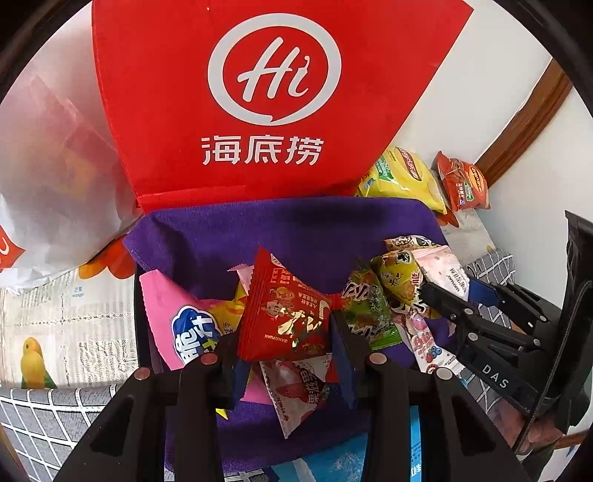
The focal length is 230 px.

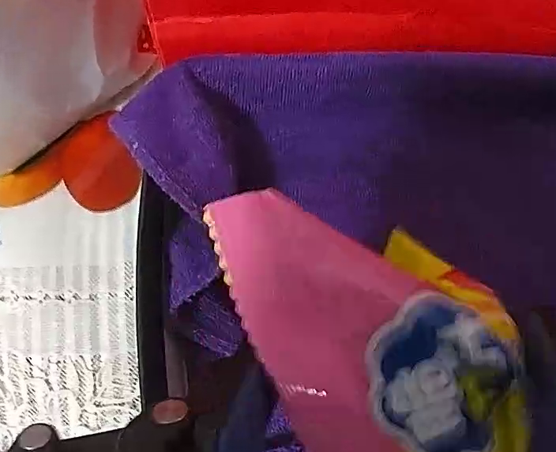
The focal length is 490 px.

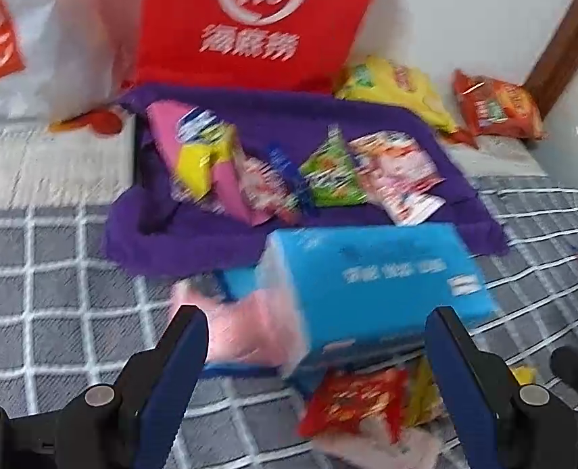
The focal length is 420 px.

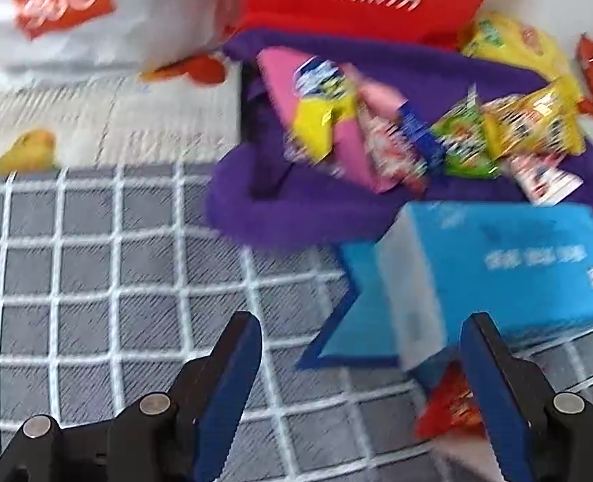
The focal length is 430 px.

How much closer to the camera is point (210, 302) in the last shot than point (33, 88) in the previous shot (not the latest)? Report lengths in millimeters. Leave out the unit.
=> 67
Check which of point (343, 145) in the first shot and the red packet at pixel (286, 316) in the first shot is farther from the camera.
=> point (343, 145) in the first shot
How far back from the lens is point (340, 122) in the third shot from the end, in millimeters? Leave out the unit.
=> 193
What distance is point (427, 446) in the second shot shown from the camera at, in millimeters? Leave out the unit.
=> 86
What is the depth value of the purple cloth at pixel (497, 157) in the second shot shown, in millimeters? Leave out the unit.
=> 190
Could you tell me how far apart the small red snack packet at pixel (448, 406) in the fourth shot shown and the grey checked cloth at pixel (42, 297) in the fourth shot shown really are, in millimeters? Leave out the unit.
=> 246
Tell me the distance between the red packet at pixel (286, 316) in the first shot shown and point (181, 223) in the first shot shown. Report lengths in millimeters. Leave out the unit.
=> 141
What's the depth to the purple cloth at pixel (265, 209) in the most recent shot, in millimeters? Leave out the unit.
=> 242
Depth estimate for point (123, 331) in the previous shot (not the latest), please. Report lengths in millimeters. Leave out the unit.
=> 257
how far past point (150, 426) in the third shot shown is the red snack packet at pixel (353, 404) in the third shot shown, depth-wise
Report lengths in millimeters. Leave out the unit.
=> 154
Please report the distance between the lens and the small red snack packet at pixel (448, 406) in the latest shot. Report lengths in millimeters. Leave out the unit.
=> 213
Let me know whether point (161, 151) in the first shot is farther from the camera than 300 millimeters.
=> nope
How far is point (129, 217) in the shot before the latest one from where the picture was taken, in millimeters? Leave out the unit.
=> 272
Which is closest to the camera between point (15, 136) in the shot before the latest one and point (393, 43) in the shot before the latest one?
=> point (15, 136) in the shot before the latest one
